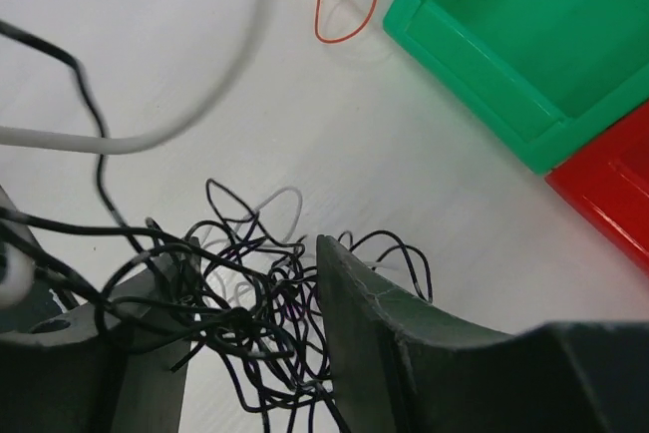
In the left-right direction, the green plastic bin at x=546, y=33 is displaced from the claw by 16.8 centimeters right.
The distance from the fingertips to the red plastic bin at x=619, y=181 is 16.3 centimeters.
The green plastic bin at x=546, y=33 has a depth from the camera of 24.8 centimeters.
